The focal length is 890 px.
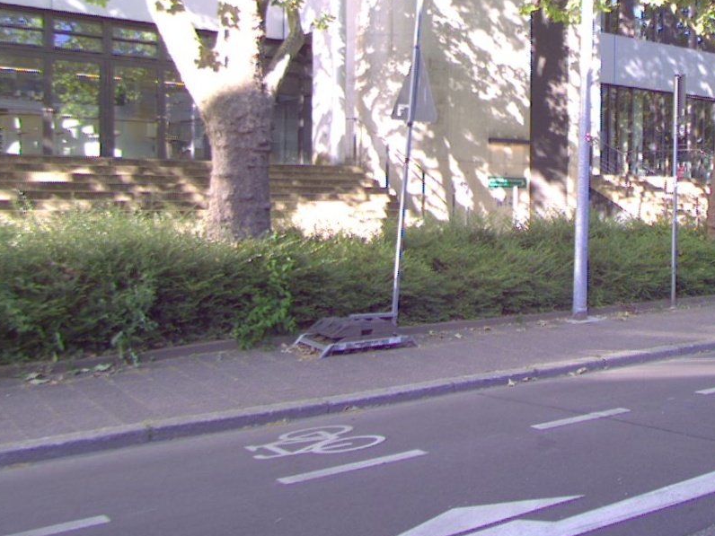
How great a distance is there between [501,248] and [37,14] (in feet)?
45.1

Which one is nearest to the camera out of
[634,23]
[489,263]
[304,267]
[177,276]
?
[177,276]

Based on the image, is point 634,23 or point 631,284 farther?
point 634,23

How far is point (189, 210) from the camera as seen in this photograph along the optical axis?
10.5 m

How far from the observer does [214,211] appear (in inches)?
382

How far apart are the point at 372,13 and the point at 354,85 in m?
1.61

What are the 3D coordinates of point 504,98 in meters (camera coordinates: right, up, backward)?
(3.51, 3.91, -20.89)

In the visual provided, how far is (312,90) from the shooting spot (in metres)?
21.7

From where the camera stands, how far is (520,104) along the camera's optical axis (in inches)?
833

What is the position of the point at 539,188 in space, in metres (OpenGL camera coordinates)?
(4.53, 1.91, -21.69)

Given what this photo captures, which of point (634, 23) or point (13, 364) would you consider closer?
point (13, 364)

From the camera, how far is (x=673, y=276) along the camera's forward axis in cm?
1247

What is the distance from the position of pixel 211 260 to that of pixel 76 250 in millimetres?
1184

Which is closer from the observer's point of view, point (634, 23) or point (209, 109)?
point (209, 109)

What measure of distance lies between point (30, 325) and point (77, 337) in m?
0.60

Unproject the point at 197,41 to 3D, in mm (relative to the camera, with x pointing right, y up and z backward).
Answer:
(-1676, 2323, -9681)

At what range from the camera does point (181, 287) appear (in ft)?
28.6

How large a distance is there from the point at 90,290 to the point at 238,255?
140 centimetres

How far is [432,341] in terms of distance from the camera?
9.41 metres

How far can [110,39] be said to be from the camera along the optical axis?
69.4 ft

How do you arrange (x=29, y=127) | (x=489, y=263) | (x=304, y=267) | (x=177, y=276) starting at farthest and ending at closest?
1. (x=29, y=127)
2. (x=489, y=263)
3. (x=304, y=267)
4. (x=177, y=276)

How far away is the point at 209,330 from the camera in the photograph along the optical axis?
29.2 ft

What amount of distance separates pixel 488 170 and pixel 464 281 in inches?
406
